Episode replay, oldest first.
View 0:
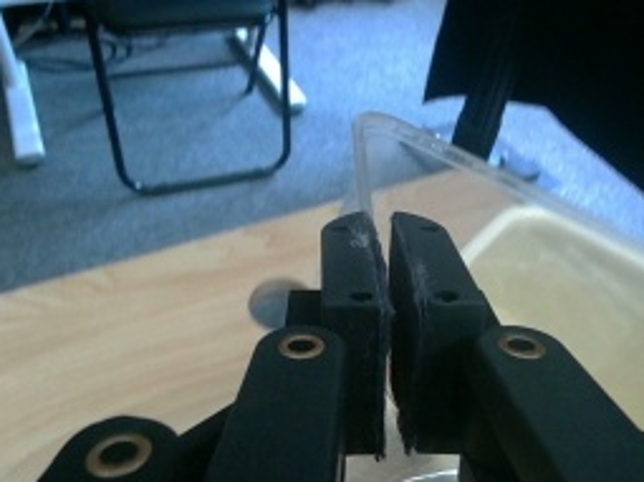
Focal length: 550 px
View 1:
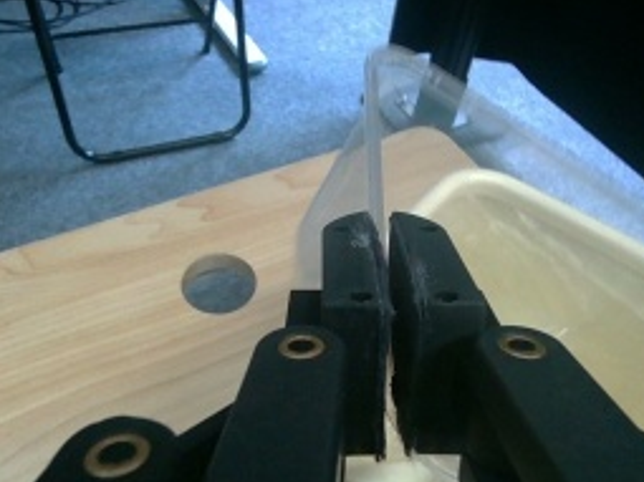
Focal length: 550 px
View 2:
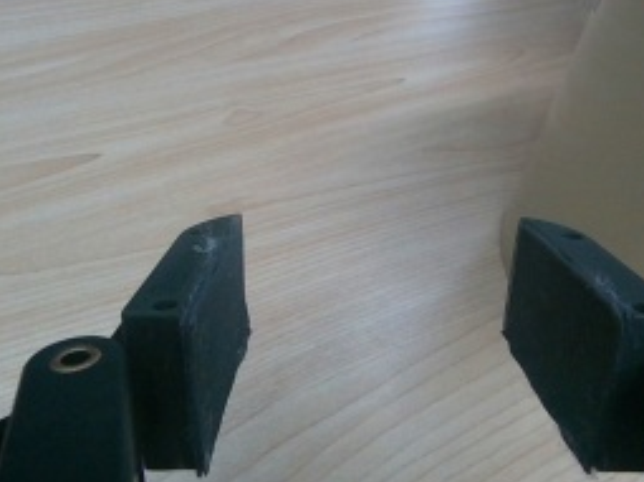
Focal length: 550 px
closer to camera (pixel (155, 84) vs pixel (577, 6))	pixel (155, 84)
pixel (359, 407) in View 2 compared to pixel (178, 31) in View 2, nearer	pixel (359, 407) in View 2
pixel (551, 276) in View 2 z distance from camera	0.09 m
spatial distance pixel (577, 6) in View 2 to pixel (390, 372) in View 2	0.35 m
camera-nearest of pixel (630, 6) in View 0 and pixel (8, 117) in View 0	pixel (630, 6) in View 0
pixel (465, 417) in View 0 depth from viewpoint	0.08 m
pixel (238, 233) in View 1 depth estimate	0.40 m
